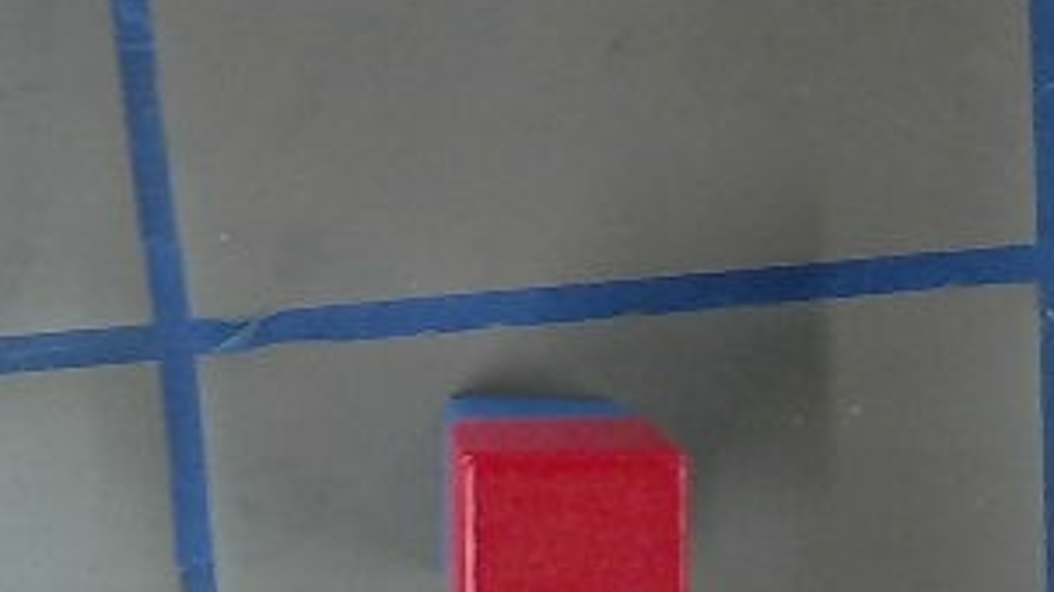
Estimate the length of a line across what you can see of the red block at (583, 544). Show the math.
Physical size ≈ 4.9 cm
Edges: (453, 544), (684, 544)
Size in the image = 684 − 453 = 231 px
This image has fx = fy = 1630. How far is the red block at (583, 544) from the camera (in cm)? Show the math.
Depth = focal length × physical size ÷ size in the image = 1630 × 4.9 ÷ 231 = 34.6 cm
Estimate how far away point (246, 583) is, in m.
0.45
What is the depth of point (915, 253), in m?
0.44
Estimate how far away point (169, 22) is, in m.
0.42
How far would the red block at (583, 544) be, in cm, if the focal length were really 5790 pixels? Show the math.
Depth = focal length × physical size ÷ size in the image = 5790 × 4.9 ÷ 231 = 122.8 cm
